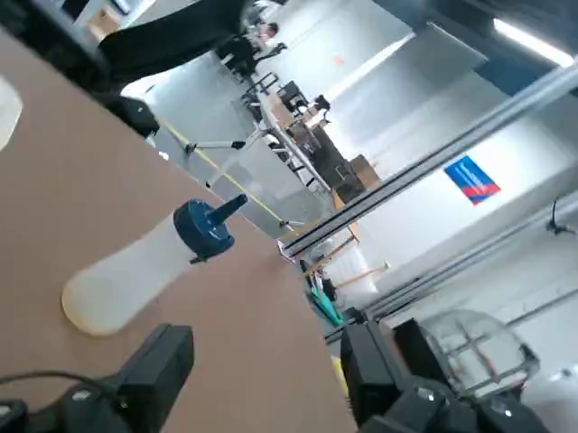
Of the two, the point at column 504, row 74 and the bottle at pixel column 136, row 270, which is closest to the camera?
The bottle at pixel column 136, row 270 is closest.
What's the distance between the bottle at pixel column 136, row 270 and the point at column 335, row 41?
~21.4 ft
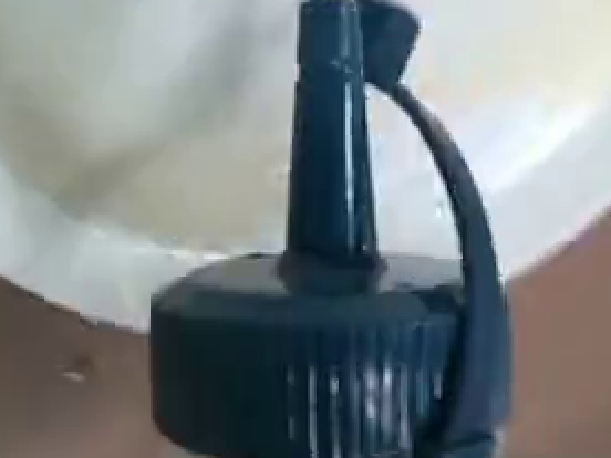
Of the two, the point at column 1, row 173 and the point at column 496, row 233, which is closest to the camera?
The point at column 1, row 173 is closest.
What's the distance between the point at column 45, row 344 and the point at column 496, row 233?
~0.4 ft
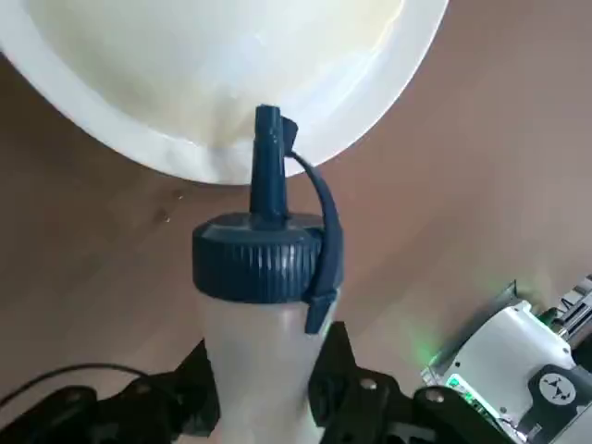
Of the two, the white IKEA plate at pixel column 231, row 74 and the point at column 500, row 183, which is closest to the camera?
The white IKEA plate at pixel column 231, row 74 is closest.
What's the distance between the point at column 253, row 111 and the point at column 500, row 183?
~0.9 ft
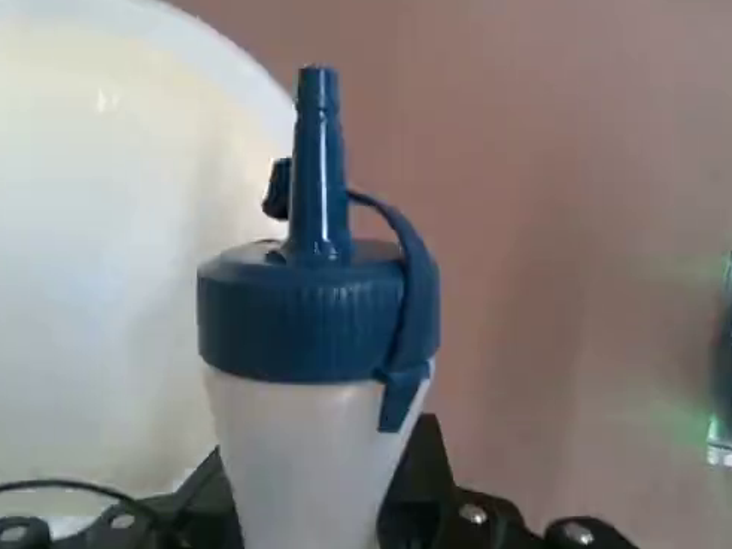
Of the two, the point at column 576, row 396 and the point at column 430, row 158, which is closest to the camera?
The point at column 430, row 158 is closest.
What's the distance between the point at column 482, row 136 and the point at column 210, row 152?
~0.5 ft
